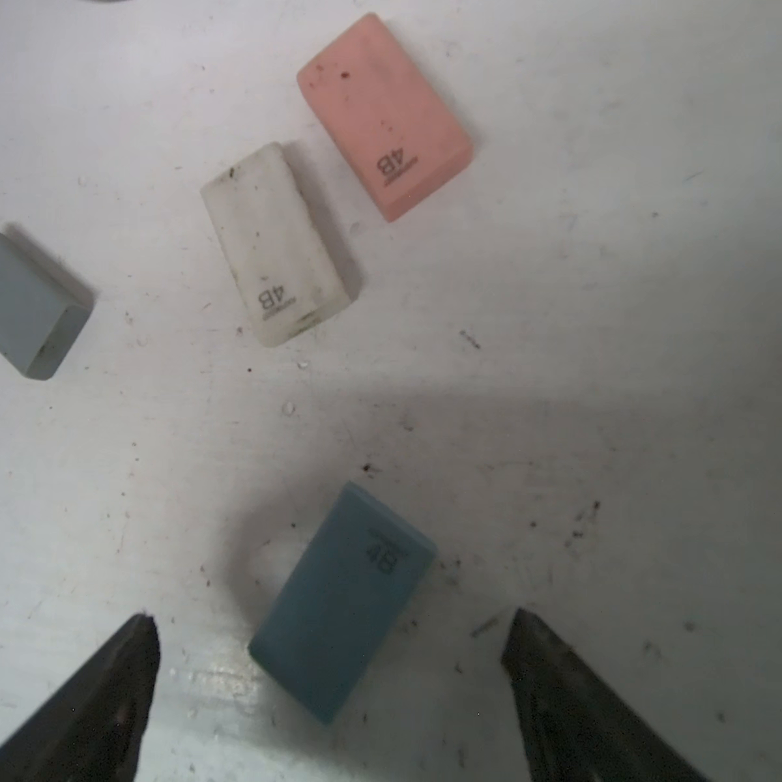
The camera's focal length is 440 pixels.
Sorting detections by x descending, would the dark grey eraser at (8, 297) come before or after an object sitting exactly at the image centre?
after
A scanner reads this picture one horizontal line at a time, beginning with the bottom line. Which of the blue eraser at (360, 568) or the white eraser at (290, 286) does it reach first?
the blue eraser
With x increasing toward the image's left edge, which of the dark grey eraser at (8, 297) or the white eraser at (290, 286) has the smaller x?
the white eraser
